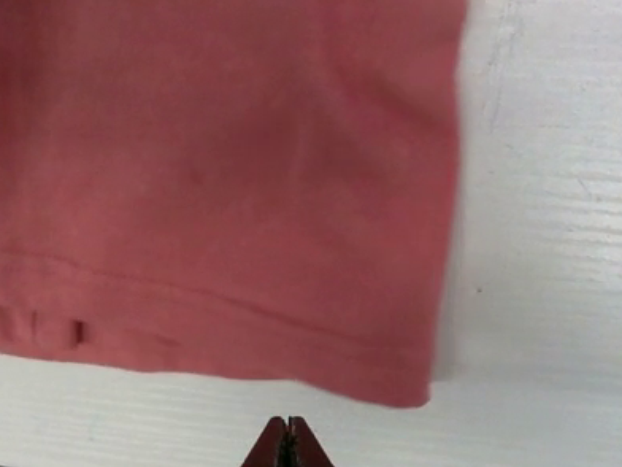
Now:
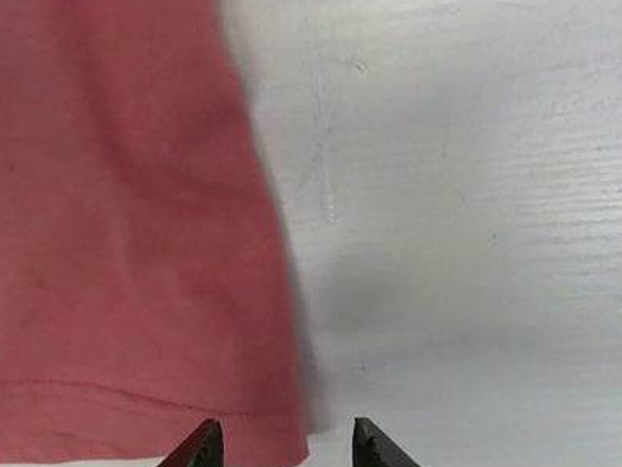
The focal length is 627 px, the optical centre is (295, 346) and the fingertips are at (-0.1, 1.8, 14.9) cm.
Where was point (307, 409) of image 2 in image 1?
[434, 353]
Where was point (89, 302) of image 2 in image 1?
[239, 205]
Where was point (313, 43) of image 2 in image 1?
out of view
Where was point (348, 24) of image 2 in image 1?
out of view
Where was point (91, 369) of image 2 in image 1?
[218, 276]
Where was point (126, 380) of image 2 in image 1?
[257, 294]
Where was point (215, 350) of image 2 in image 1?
[359, 277]
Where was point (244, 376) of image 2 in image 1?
[382, 309]
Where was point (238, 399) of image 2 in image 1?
[371, 329]
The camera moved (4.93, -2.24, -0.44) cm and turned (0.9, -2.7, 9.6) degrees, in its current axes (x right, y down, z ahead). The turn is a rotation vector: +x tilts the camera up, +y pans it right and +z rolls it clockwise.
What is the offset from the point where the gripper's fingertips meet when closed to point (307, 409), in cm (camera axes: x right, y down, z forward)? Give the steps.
Same point in image 1: (434, 353)
Lens distortion: small
Corrected for the turn = (434, 353) rotated by (-0.9, 2.7, -9.6) degrees = (465, 337)
Parallax in x = 465 - 307 = 158 px
Pixels from centre = 465 - 295 = 170 px
Depth = (focal length × move right - pixels from centre × move ahead) / parallax = (627 × 4.93 - 170 × (-0.44)) / 158 = (3091.11 - (-74.8)) / 158 = 3165.91 / 158 = 20.0 cm
Right of the camera = (x - centre x) × depth / focal length = (307 - 295) × 20.0 / 627 = 0.4 cm
Down from the camera = (y - centre y) × depth / focal length = (409 - 346) × 20.0 / 627 = 2.0 cm
Offset = (right, down, depth) - fingertips = (0.4, 2.0, 20.0) - (-0.1, 1.8, 14.9) = (0.5, 0.2, 5.1) cm
Is that point where the fingertips would close? no
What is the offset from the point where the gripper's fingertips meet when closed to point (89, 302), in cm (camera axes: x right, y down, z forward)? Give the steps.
Same point in image 1: (239, 205)
Lens distortion: small
Corrected for the turn = (239, 205) rotated by (-0.9, 2.7, -9.6) degrees = (247, 225)
Parallax in x = 247 - 89 = 158 px
Pixels from centre = 247 - 295 = -48 px
Depth = (focal length × move right - pixels from centre × move ahead) / parallax = (627 × 4.93 - (-48) × (-0.44)) / 158 = (3091.11 - 21.12) / 158 = 3069.99 / 158 = 19.4 cm
Right of the camera = (x - centre x) × depth / focal length = (89 - 295) × 19.4 / 627 = -6.4 cm
Down from the camera = (y - centre y) × depth / focal length = (302 - 346) × 19.4 / 627 = -1.4 cm
Offset = (right, down, depth) - fingertips = (-6.4, -1.4, 19.4) - (-0.1, 1.8, 14.9) = (-6.3, -3.2, 4.5) cm
Is that point where the fingertips would close? no
